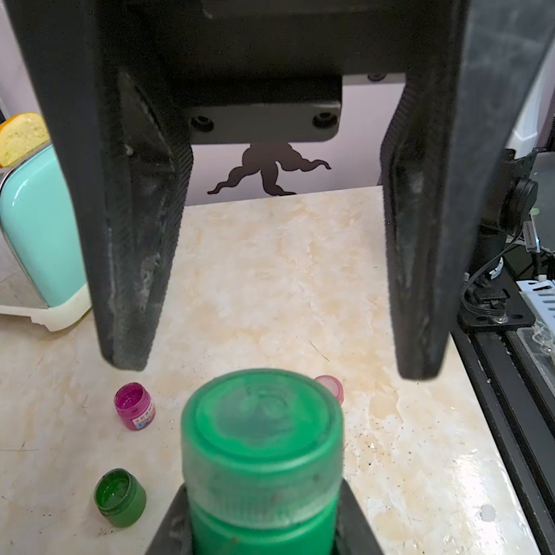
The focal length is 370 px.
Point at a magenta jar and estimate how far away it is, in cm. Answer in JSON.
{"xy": [134, 404], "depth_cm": 37.2}
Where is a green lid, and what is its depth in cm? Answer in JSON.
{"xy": [262, 429], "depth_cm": 7.0}
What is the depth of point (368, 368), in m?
0.386
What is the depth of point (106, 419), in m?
0.389
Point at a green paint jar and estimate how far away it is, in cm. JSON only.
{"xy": [262, 548], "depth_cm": 6.6}
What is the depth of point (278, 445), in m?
0.066
